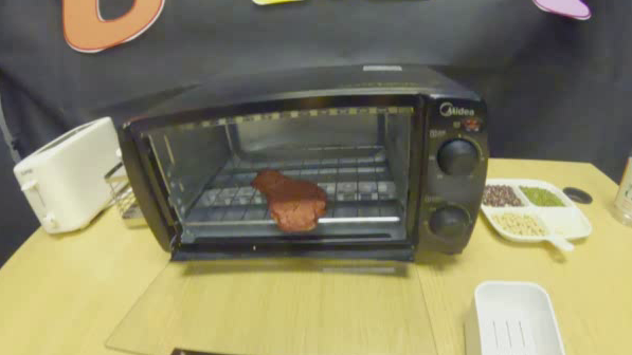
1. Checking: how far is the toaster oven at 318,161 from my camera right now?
~52.8cm.
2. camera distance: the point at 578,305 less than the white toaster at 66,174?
Yes.
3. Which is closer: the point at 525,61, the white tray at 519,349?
The white tray at 519,349.
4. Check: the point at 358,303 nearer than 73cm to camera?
Yes.
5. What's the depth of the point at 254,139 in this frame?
~56.0cm.
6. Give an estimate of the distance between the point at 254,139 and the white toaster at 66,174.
~33.3cm.
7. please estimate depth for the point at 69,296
~34.1cm.
